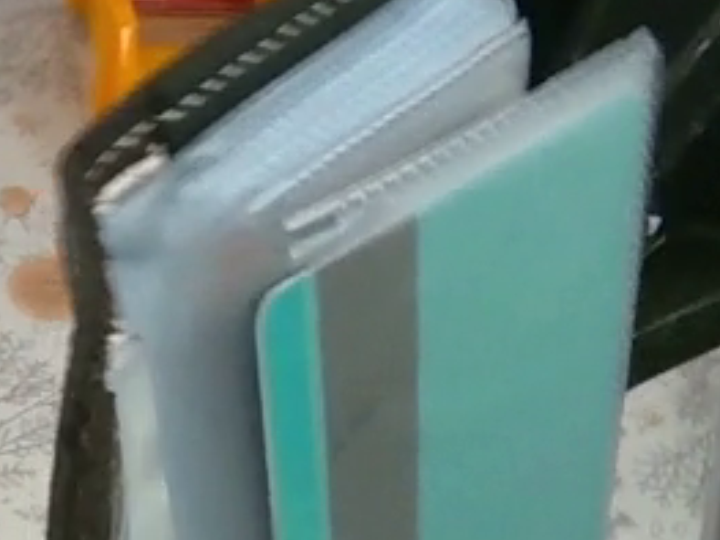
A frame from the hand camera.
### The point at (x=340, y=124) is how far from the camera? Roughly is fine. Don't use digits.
twelve centimetres

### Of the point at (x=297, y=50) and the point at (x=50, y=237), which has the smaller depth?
the point at (x=297, y=50)

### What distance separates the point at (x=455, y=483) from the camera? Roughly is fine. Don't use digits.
thirteen centimetres

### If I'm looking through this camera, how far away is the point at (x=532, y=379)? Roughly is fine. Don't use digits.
thirteen centimetres

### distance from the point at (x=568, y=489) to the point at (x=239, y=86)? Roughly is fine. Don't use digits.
six centimetres

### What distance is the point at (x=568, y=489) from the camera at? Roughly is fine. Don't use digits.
fourteen centimetres

